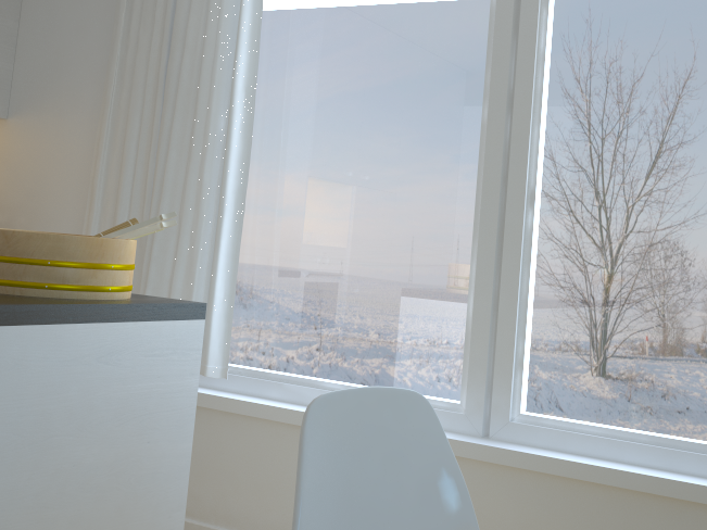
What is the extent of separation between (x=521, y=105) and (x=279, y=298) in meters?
1.16

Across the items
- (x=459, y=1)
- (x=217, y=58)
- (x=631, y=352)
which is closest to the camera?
(x=631, y=352)

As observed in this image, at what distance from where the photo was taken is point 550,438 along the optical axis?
10.0 feet

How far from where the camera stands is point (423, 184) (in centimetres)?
333

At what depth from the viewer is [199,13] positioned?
3.63 metres

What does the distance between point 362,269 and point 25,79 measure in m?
1.85

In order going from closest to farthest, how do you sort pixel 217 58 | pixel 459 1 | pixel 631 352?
pixel 631 352 < pixel 459 1 < pixel 217 58

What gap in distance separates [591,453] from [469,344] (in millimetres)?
511

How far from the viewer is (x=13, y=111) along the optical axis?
4.22 m

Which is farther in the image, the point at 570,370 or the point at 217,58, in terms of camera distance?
the point at 217,58

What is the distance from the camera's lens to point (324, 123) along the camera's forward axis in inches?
139

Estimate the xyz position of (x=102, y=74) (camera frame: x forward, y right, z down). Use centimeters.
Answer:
(397, -105, -79)

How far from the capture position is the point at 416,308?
333 centimetres

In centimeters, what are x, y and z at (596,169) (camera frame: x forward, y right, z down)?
(303, 77, -30)

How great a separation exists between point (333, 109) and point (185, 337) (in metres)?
1.45

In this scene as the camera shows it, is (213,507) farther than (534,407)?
Yes

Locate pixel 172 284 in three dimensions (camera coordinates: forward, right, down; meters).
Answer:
(3.58, -0.67, 0.07)

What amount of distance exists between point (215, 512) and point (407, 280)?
43.5 inches

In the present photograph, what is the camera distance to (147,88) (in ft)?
12.3

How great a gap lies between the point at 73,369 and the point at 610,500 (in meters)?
1.67

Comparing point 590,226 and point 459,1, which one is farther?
point 459,1

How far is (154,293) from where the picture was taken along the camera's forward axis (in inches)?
142

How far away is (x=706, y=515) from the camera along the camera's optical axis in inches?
109
